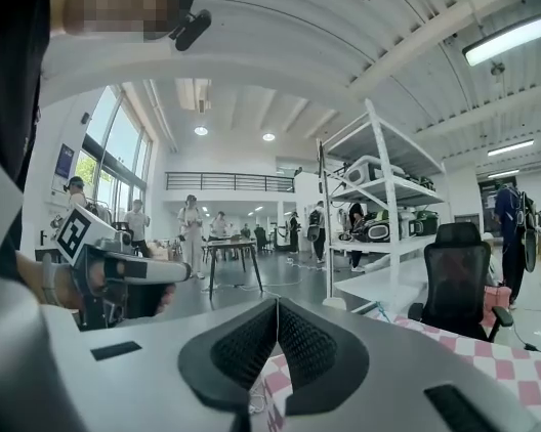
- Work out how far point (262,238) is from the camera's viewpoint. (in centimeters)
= 576.4
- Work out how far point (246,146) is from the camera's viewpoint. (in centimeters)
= 654.2
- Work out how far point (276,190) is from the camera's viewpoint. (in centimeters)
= 675.1
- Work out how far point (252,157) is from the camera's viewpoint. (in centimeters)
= 660.3
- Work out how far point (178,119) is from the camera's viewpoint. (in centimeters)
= 493.0
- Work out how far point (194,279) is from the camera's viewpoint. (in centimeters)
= 273.5
